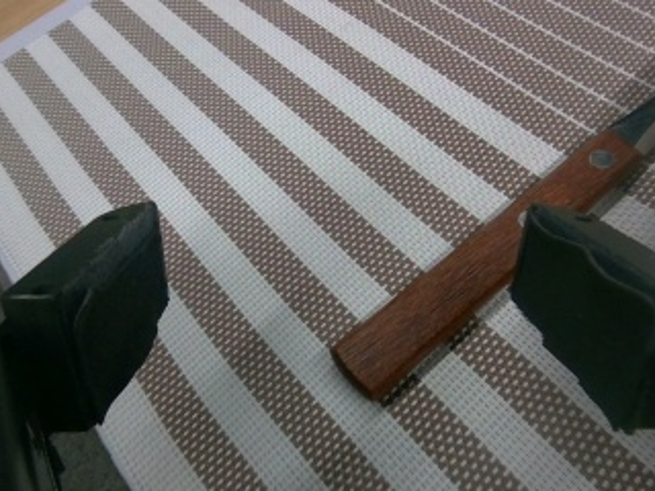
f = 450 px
Input: How far does the striped placemat at (x=287, y=154) lie from the point of view of this shot?
Output: 146 mm.
Input: how much deeper in the frame is pixel (x=533, y=156) than the brown wooden handle at (x=479, y=266)
Output: 21 mm.
Input: Please report the distance between the lens and pixel (x=348, y=326).
Output: 120 mm.
Input: Which of pixel (x=254, y=107) and pixel (x=373, y=363) is the camera farther from?
Output: Pixel (x=254, y=107).
Input: Work out how much farther pixel (x=41, y=29) lies from the camera than pixel (x=111, y=444) does.
Output: 76 mm.
Input: What's the range from the camera to pixel (x=138, y=414)?
Output: 116 mm.
Input: What is the direct line distance between the striped placemat at (x=287, y=154) and pixel (x=348, y=326)?
Output: 61 mm.
